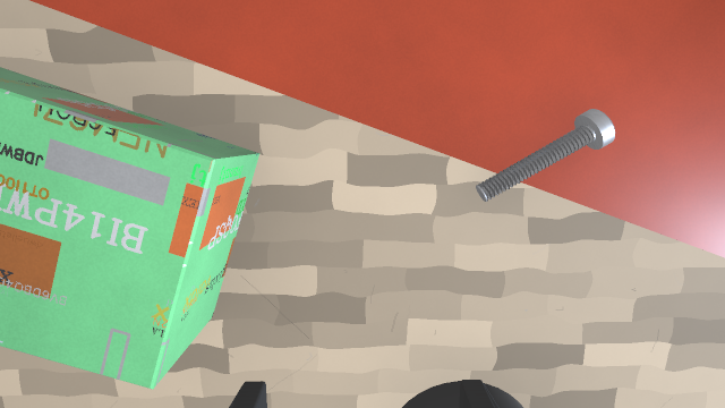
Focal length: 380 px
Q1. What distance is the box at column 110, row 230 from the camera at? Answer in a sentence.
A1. Its depth is about 4.2 in.

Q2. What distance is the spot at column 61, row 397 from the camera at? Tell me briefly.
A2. 6.7 in, roughly.

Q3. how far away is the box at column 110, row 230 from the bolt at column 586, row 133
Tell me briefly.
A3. 6.5 in or so.

